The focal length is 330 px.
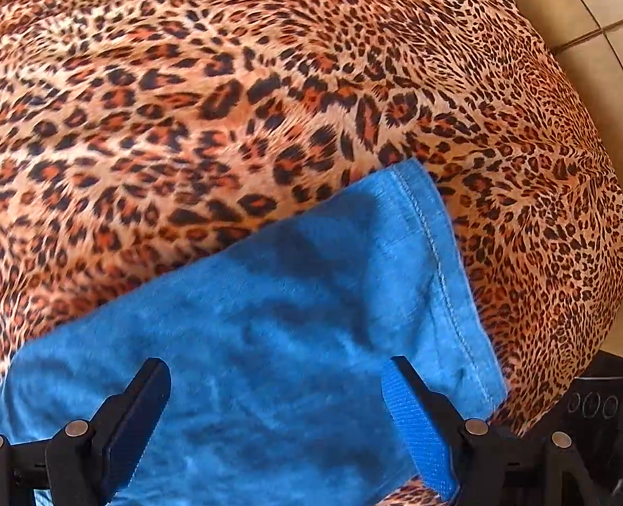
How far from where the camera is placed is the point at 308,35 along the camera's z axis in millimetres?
221

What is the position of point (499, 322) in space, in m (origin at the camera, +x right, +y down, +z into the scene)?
(0.175, 0.061, 0.261)

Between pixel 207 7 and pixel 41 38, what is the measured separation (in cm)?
16.8

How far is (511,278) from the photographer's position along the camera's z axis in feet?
0.88

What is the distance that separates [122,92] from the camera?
7.67 inches

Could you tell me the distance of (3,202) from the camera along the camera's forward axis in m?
0.17

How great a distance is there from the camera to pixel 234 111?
0.21 meters

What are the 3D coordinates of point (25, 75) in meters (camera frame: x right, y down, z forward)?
(-0.246, -0.167, 0.173)

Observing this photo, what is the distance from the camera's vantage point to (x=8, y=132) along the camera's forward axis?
0.560 feet

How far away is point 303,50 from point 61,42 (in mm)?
219

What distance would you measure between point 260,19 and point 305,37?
0.04 metres

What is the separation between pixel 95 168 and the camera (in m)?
0.19

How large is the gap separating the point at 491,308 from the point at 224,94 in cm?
28.4

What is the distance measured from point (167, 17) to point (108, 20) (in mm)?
59

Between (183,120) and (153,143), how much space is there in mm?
27

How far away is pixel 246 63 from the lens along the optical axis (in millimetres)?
211

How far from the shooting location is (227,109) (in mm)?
211

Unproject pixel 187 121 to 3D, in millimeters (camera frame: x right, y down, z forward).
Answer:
(-84, -94, 205)
